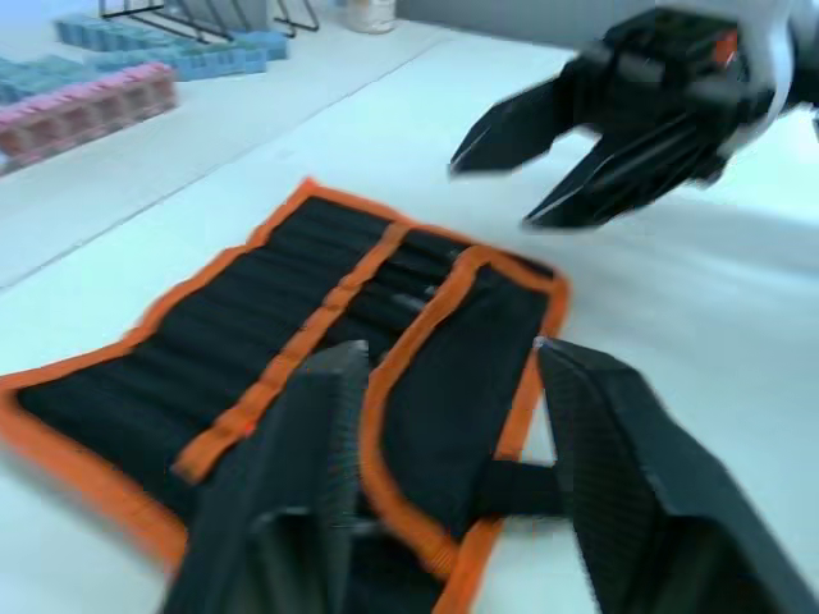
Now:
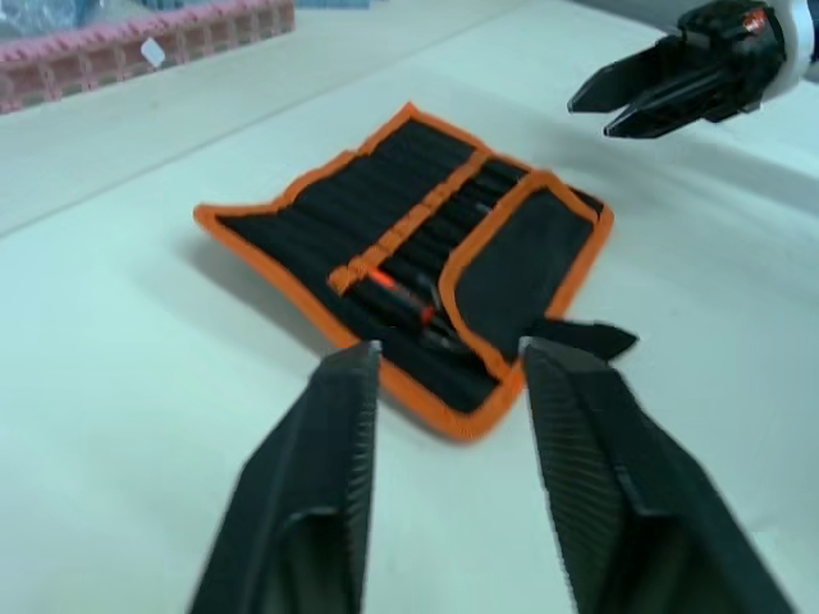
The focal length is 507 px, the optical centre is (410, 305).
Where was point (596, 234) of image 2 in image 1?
[554, 306]
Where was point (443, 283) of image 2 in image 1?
[354, 428]
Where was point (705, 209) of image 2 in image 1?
[673, 248]
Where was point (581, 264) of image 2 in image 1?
hidden
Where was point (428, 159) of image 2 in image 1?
[332, 242]
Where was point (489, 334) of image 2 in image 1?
[426, 500]
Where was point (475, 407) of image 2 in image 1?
out of view
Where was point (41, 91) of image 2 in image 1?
out of view
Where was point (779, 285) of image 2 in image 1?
[783, 335]
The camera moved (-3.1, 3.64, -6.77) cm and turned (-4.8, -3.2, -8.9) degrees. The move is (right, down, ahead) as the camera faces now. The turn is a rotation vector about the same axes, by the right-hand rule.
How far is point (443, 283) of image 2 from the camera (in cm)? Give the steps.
Match in image 1: (354, 428)
Lens distortion: small
With the camera's turn undone = (354, 428) rotated by (4.8, 3.2, 8.9) degrees = (368, 376)
Shift in y = 376 - 283 = 93 px
Pixels from centre = 376 - 305 = 71 px
Depth = (focal length * move down - pixels from centre * move ahead) / shift = (507 * 3.64 - 71 * (-6.77)) / 93 = (1845.48 - (-480.67)) / 93 = 2326.15 / 93 = 25.0 cm
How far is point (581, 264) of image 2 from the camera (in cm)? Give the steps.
Match in image 1: hidden, so can't triangulate
Depth by eye: about 28.8 cm
